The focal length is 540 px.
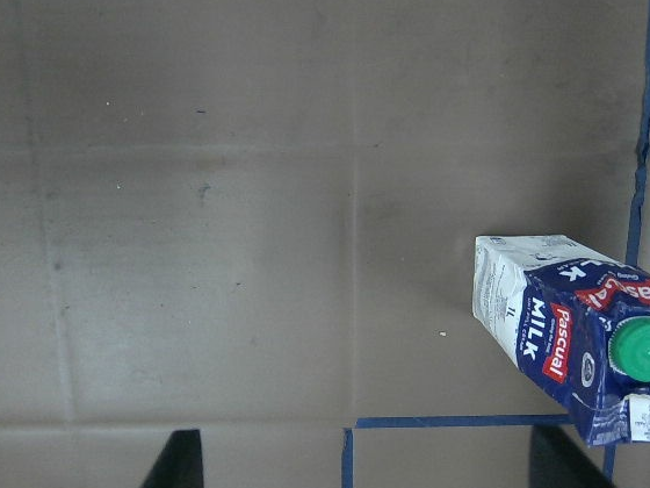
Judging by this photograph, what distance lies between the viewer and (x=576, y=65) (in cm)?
41.9

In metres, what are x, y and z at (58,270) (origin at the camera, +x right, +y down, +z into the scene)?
(-0.220, 0.022, 0.443)

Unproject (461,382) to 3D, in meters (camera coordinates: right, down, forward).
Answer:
(0.118, 0.121, 0.468)

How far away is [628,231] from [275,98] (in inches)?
12.12

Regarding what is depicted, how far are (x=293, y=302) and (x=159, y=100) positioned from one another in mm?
193

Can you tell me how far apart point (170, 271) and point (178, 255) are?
16 millimetres

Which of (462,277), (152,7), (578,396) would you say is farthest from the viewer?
(462,277)

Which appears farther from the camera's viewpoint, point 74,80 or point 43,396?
point 43,396

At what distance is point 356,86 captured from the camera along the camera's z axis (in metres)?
0.419

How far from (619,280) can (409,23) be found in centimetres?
24.1

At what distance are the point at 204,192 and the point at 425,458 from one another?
0.303 metres

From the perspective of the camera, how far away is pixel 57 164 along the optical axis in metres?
0.427

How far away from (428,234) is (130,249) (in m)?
0.245

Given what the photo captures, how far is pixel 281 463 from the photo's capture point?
480 mm

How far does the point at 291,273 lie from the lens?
44.7 cm

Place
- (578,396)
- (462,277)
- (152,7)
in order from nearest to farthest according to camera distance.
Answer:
(578,396) → (152,7) → (462,277)

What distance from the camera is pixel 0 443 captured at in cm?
47.2

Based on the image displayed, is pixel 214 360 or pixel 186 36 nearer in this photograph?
pixel 186 36

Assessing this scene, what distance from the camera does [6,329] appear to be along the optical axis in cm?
45.2

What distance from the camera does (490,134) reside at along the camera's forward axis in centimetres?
42.8

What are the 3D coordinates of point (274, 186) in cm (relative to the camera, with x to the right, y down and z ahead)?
(-4.1, -4.6, 43.3)

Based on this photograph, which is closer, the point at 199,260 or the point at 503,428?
the point at 199,260

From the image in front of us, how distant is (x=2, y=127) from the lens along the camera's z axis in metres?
0.420
